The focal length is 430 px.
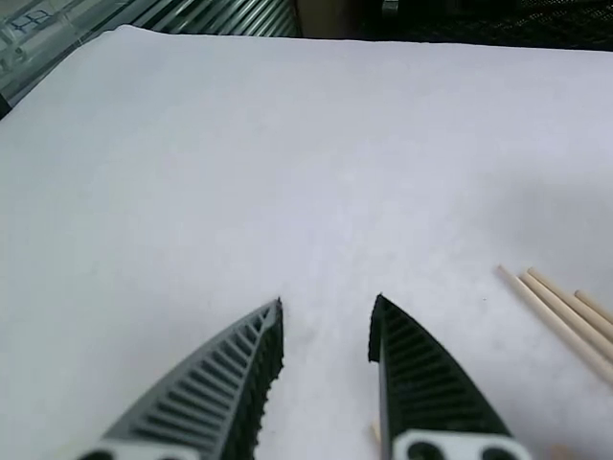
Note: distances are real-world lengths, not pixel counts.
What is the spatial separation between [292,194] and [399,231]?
8.6 cm

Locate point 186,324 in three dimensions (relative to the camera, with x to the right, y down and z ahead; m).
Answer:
(-0.073, 0.057, 0.263)

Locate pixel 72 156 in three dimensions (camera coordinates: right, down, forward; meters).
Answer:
(-0.213, -0.068, 0.395)

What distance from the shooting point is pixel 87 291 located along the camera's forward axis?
0.955 ft

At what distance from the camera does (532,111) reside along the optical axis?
0.340 meters

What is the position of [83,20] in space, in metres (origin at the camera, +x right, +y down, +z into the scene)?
(-0.310, -0.292, 0.601)

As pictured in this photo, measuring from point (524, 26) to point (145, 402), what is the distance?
788 millimetres

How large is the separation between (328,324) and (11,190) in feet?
1.020

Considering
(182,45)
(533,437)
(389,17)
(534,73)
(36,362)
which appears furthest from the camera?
(389,17)

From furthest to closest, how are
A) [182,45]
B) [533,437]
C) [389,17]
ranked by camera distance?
[389,17] > [182,45] > [533,437]

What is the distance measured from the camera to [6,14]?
19.90 inches

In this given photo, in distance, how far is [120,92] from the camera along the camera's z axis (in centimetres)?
45.7

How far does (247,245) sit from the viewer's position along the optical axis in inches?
11.64

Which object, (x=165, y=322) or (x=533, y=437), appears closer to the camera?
(x=533, y=437)

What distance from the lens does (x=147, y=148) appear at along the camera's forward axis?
1.269 feet

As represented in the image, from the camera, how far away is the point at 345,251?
280 millimetres

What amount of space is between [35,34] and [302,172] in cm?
44.6

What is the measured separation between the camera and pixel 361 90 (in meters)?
0.397

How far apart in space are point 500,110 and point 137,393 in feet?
1.075

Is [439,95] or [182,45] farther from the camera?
[182,45]

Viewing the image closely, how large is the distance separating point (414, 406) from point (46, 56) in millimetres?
648

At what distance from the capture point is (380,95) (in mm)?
386

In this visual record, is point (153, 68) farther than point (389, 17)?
No
